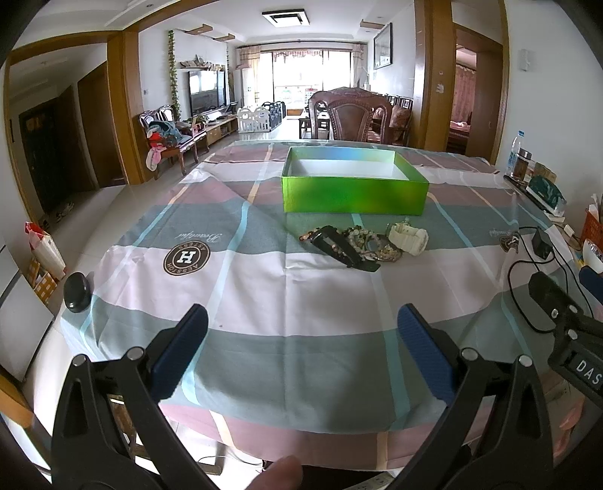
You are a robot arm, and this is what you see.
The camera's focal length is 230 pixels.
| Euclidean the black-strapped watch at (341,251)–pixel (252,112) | 5053 mm. |
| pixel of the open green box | (354,190) |
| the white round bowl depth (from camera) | Not in the image. |
